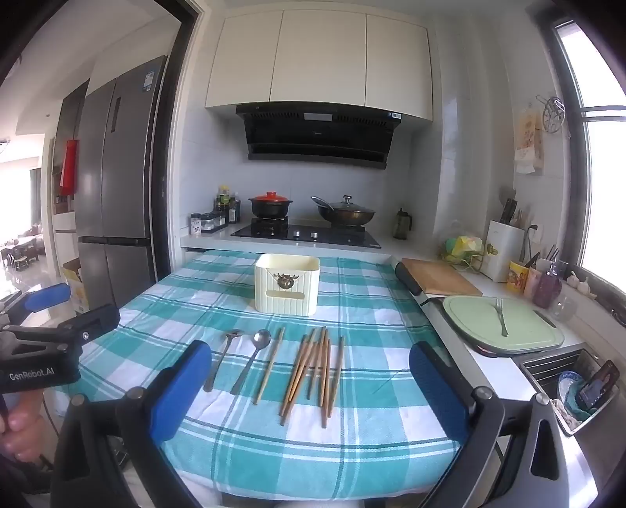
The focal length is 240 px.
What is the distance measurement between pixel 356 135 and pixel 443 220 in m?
0.70

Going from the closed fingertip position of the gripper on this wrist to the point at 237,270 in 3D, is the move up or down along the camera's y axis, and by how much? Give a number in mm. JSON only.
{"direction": "up", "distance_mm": 37}

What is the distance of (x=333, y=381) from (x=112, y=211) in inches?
56.83

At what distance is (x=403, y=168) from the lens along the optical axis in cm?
143.9

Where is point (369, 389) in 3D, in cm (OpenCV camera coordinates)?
(10.9, 21.3, 38.5)

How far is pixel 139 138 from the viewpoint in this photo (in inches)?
34.36

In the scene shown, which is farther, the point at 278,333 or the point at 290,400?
the point at 278,333

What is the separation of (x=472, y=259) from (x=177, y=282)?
1192 mm

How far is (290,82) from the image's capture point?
3.228 feet

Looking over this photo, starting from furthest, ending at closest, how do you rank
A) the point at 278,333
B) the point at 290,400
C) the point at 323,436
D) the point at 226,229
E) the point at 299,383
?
the point at 226,229 > the point at 278,333 > the point at 299,383 > the point at 290,400 > the point at 323,436

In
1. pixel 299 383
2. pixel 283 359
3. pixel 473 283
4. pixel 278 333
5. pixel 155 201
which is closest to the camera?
pixel 299 383

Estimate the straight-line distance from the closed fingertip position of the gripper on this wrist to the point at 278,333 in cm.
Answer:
42.6

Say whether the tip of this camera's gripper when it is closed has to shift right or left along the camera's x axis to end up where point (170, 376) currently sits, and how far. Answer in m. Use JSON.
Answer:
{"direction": "left", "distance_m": 0.057}

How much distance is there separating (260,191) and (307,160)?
389 mm

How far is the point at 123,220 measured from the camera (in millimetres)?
1027

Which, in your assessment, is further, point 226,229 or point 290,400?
point 226,229

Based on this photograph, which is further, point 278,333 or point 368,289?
point 368,289

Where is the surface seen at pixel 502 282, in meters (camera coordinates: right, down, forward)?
(0.842, 0.051, 0.798)

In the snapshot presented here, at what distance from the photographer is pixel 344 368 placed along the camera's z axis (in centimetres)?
43.8

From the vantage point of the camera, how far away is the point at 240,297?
0.68 metres

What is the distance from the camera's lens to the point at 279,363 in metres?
0.44

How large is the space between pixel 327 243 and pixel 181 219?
0.75 m

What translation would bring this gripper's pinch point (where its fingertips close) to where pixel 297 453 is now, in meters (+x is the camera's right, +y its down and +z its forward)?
(-0.018, 0.212, 0.127)

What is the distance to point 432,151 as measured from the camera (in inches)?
41.47

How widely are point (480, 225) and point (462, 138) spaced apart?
46.7 centimetres

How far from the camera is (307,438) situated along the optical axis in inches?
11.08

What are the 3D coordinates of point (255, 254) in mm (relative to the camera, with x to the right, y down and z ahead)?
(-245, -73, 1073)
